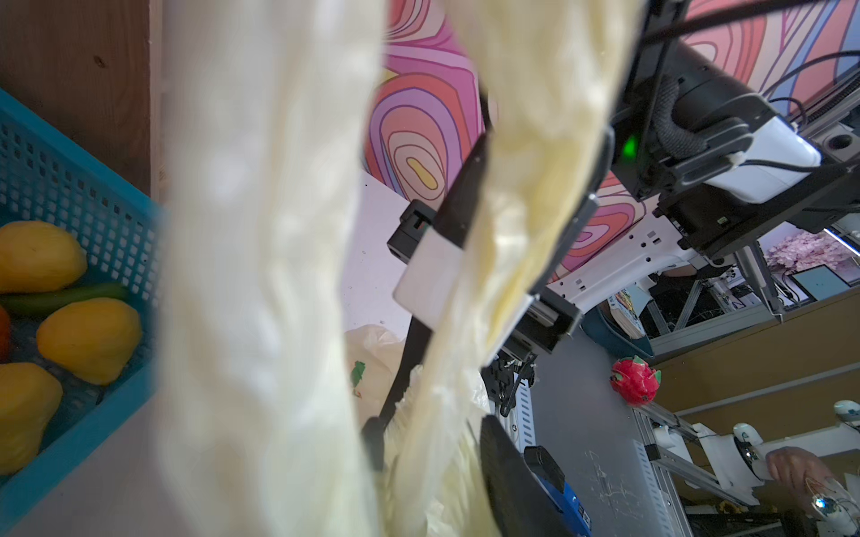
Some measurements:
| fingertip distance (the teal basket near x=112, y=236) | 35 cm |
